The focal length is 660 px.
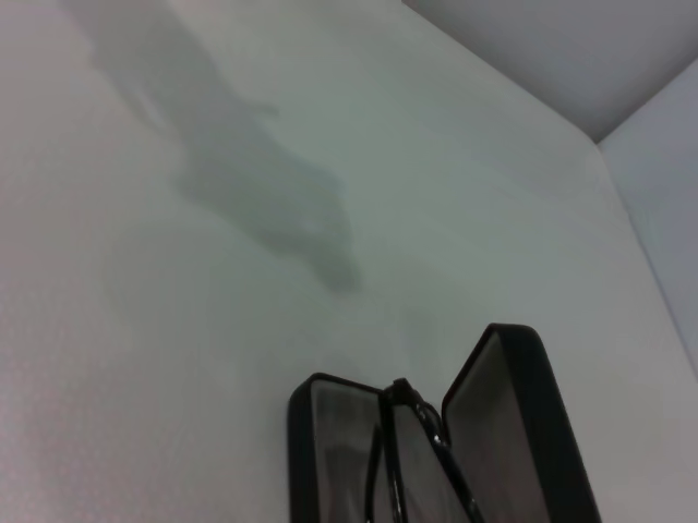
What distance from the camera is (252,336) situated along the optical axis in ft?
0.880

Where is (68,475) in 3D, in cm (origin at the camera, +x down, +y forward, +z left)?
(6.3, 19.7, 8.5)

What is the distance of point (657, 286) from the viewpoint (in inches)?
22.69

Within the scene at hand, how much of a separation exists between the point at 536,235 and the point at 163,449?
34.2cm

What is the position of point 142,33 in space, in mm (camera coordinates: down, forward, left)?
(-114, 331, 106)

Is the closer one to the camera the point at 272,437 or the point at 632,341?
the point at 272,437

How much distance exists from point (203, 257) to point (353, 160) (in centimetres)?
14.2

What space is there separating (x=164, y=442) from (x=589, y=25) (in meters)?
0.541

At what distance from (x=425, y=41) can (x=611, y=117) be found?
22.6 cm

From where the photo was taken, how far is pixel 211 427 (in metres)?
0.235

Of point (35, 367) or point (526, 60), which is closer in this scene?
point (35, 367)

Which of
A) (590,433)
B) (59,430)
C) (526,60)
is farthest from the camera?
(526,60)

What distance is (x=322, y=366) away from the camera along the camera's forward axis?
0.283 metres

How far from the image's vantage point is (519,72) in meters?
0.638

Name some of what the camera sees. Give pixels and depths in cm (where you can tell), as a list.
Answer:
- glasses (393, 445)
- case (298, 420): 24.9 cm

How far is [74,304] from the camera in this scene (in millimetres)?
228

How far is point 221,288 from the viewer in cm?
27.2

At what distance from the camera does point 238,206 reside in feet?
1.001
